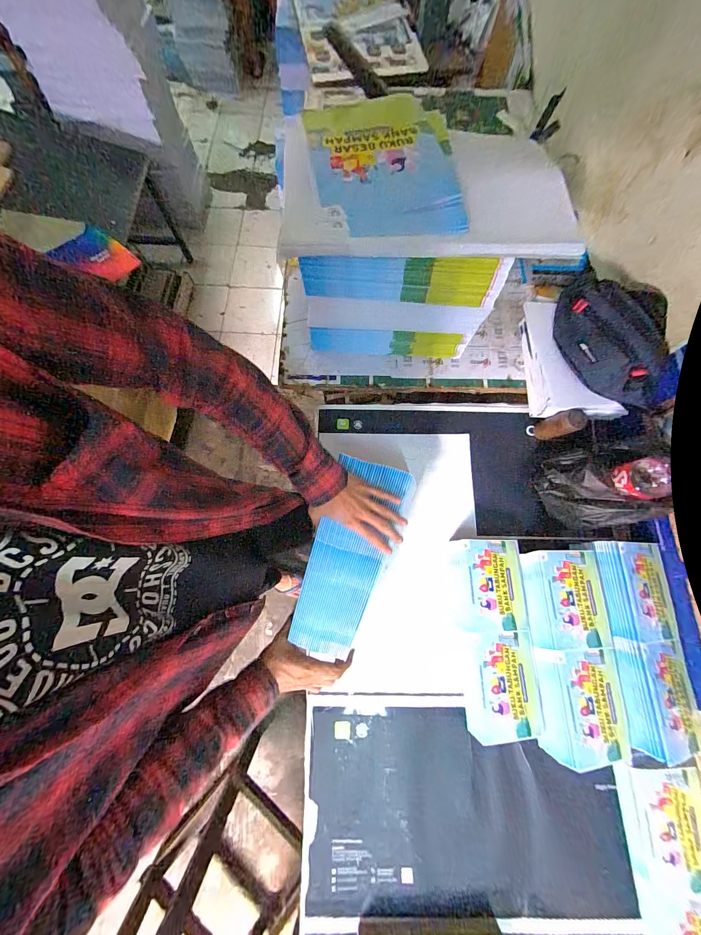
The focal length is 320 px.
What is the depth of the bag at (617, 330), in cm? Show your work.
Edges: (587, 268), (649, 408)
Actual size: about 28.1 cm
Size in pixels = sqrt((649 - 587)^2 + (408 - 268)^2) = 153 px
Distance from the camera = focal length * actual size / size in pixels = 320 * 28.1 / 153 = 58.8 cm
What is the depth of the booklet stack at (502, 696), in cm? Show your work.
Edges: (495, 636), (506, 744)
Actual size: about 18.0 cm
Size in pixels = sqrt((506 - 495)^2 + (744 - 636)^2) = 109 px
Distance from the camera = focal length * actual size / size in pixels = 320 * 18.0 / 109 = 52.8 cm
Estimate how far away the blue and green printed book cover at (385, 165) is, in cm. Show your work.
Edges: (311, 165), (454, 165)
Actual size: about 23.3 cm
Size in pixels = 454 - 311 = 143 px
Distance from the camera = focal length * actual size / size in pixels = 320 * 23.3 / 143 = 52.1 cm
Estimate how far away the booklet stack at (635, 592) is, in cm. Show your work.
Edges: (625, 542), (647, 643)
Actual size: about 17.2 cm
Size in pixels = sqrt((647 - 625)^2 + (643 - 542)^2) = 103 px
Distance from the camera = focal length * actual size / size in pixels = 320 * 17.2 / 103 = 53.4 cm
